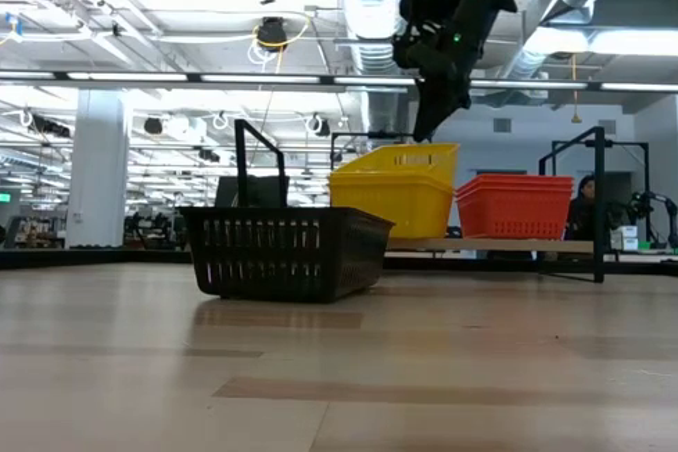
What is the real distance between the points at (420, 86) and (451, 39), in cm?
7.0
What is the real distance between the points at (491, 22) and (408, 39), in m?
0.110
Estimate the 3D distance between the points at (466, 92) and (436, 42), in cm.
9.7
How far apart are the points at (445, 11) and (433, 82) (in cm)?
11.0
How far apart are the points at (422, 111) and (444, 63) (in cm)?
9.7
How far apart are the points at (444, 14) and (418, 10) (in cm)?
3.8
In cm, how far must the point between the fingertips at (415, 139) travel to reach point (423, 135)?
1.3
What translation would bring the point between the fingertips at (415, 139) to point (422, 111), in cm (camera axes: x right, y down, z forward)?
0.8, -3.5, -1.6
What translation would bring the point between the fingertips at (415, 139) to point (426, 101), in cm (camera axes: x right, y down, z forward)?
1.3, -4.7, -1.7
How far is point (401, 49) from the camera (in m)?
0.593
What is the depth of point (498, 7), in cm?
58.2
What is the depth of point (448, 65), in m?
0.513
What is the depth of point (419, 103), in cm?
59.9
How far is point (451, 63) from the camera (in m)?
0.514
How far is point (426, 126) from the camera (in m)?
0.603
